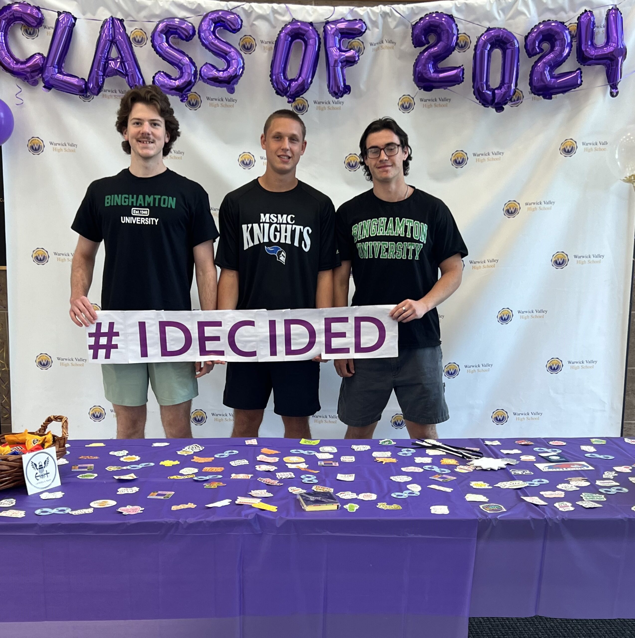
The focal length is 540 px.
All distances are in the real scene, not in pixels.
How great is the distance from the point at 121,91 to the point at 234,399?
1.86m

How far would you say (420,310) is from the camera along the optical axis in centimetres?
236

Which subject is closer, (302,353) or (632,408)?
(302,353)

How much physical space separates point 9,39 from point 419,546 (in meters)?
3.30

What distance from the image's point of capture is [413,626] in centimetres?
125

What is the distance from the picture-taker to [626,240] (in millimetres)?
3166

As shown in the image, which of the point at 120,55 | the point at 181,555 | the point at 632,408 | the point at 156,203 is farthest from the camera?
the point at 632,408

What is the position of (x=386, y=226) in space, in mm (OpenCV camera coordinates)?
(311, -419, 2441)

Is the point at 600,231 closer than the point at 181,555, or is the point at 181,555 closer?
the point at 181,555

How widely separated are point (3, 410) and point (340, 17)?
3.04 m

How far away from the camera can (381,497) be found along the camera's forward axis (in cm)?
135

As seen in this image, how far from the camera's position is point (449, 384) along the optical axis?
329 centimetres

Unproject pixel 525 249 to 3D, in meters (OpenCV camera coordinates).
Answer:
(1.21, -0.40, 3.16)

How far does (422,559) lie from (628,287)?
2.64m

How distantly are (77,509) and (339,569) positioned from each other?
0.63 m

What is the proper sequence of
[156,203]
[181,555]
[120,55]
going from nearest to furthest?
[181,555] → [156,203] → [120,55]

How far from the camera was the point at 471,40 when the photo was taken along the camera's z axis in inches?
119

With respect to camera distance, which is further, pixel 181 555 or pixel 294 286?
pixel 294 286

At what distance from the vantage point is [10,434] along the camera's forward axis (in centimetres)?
148

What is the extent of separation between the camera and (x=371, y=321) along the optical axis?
7.91 ft

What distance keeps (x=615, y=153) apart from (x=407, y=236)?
1322mm

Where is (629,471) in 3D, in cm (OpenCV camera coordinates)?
(89, 43, 154)

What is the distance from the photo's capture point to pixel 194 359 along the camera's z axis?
7.91ft
